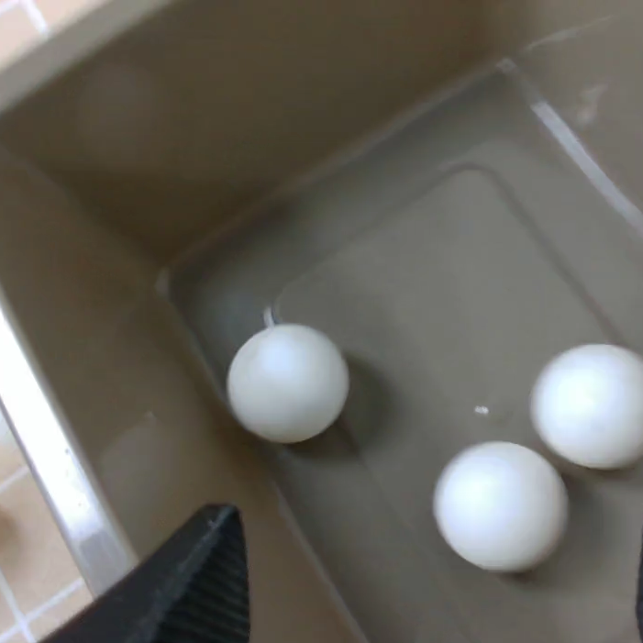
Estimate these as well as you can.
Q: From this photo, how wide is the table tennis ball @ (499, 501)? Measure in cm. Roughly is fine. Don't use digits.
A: Four centimetres
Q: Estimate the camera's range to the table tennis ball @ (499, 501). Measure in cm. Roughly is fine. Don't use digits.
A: Twenty-five centimetres
